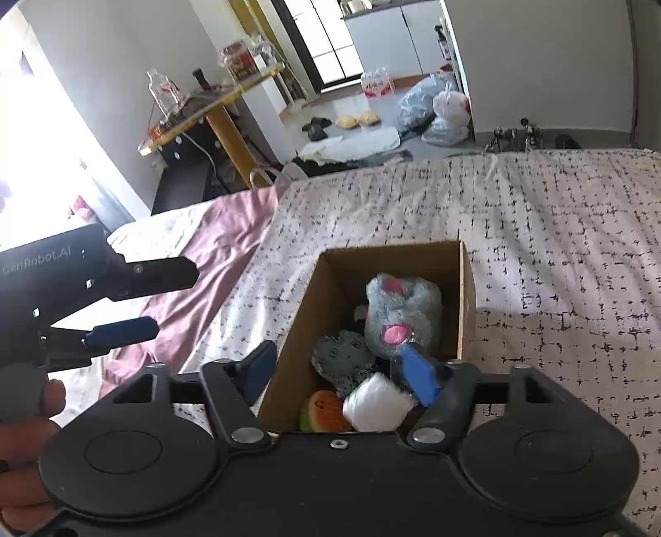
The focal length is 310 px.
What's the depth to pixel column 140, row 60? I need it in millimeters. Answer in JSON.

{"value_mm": 1080}

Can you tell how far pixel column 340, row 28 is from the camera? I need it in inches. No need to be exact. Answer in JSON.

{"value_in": 87}

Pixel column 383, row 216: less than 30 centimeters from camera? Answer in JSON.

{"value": false}

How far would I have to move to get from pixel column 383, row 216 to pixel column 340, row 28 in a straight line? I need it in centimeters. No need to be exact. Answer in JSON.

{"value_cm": 279}

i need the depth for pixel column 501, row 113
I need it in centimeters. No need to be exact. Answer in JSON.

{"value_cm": 113}

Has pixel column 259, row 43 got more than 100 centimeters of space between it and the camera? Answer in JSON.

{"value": true}

